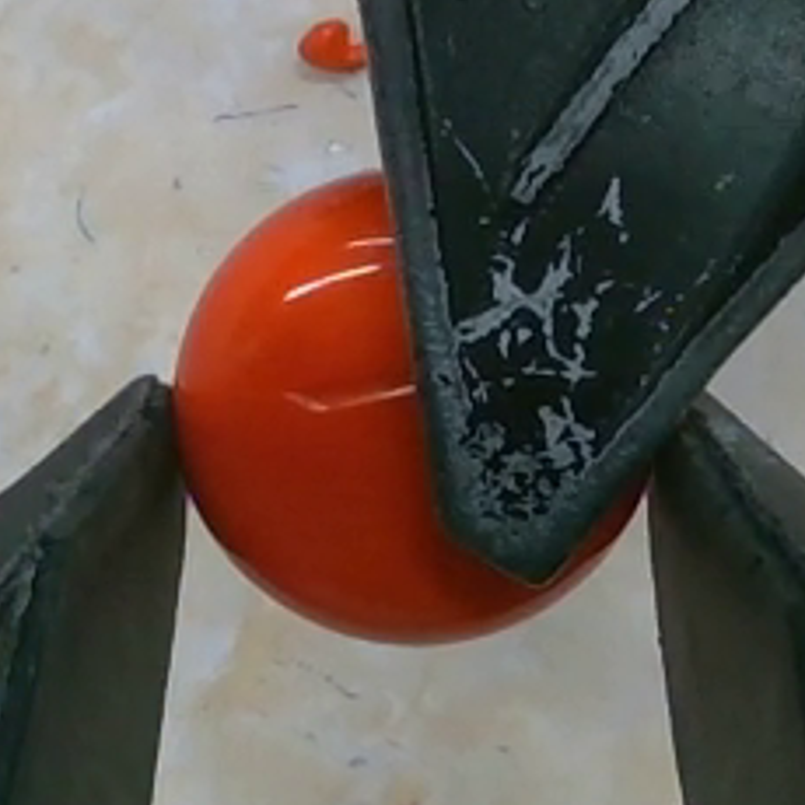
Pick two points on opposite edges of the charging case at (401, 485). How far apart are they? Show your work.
True size ≈ 4.6 cm
Endpoints: (221, 263), (514, 624)
Apparent size = √((514 - 221)² + (624 - 263)²) = 465 px
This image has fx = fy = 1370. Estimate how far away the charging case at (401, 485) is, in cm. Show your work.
Depth = focal length × true size / apparent size = 1370 × 4.6 / 465 = 13.6 cm
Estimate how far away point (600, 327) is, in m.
0.121
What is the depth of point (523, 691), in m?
0.283
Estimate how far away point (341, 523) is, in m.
0.132
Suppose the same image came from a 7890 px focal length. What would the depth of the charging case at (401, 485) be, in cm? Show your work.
Depth = focal length × true size / apparent size = 7890 × 4.6 / 465 = 78.1 cm
